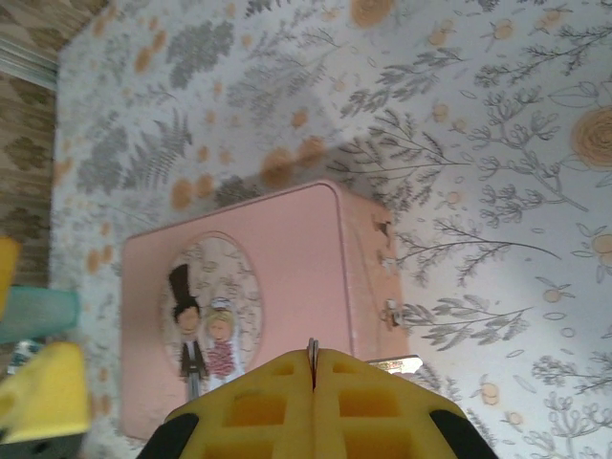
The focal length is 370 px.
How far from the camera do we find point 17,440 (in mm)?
143

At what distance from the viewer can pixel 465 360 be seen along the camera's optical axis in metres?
0.255

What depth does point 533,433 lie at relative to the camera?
0.749ft

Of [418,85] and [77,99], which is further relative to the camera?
[77,99]

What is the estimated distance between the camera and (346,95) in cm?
33.4

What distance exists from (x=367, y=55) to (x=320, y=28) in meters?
0.068

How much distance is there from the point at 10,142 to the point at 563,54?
85.7cm

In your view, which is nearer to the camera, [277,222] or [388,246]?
[277,222]

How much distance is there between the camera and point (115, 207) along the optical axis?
534mm

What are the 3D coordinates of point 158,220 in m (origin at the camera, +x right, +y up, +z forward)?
(-0.191, 0.011, 0.472)

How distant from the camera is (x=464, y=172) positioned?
27.0 cm

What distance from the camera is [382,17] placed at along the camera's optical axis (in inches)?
12.68

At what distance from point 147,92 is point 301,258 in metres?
0.418

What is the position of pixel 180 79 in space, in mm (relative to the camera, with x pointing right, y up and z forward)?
(-167, 194, 481)

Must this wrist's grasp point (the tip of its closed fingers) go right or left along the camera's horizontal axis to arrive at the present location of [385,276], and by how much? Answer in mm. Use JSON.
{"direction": "right", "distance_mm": 54}

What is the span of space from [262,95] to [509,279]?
0.292 metres

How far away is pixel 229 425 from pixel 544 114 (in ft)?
0.890

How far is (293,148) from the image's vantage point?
36.2 cm

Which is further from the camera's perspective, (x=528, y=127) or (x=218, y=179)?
(x=218, y=179)

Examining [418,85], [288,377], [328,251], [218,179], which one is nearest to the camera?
[288,377]

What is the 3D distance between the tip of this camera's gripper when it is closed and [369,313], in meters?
0.143

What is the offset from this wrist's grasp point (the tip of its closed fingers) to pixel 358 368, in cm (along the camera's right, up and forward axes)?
(0.9, 0.6, -1.4)

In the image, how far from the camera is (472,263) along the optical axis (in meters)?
0.259

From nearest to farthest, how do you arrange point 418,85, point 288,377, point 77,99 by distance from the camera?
point 288,377 < point 418,85 < point 77,99

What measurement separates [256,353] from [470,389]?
0.147 m

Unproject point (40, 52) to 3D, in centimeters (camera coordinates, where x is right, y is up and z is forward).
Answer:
(-52.8, 34.9, 72.7)

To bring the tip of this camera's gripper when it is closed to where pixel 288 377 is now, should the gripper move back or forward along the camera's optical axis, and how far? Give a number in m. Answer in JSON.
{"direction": "back", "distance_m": 0.017}
